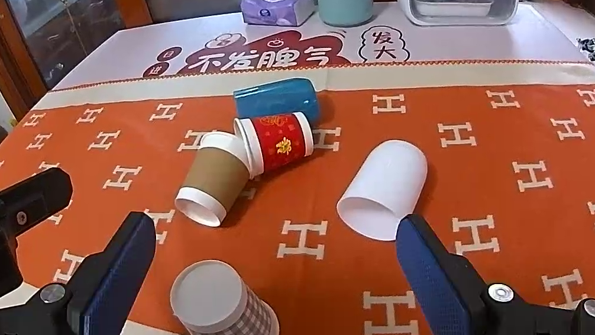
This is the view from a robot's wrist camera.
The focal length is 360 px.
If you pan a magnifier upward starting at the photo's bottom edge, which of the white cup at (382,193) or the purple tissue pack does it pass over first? the white cup
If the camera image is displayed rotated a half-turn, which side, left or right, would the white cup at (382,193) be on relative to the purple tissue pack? left
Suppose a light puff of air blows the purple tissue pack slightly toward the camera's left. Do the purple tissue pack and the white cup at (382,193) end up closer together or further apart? further apart
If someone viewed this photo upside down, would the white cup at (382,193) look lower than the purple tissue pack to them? no
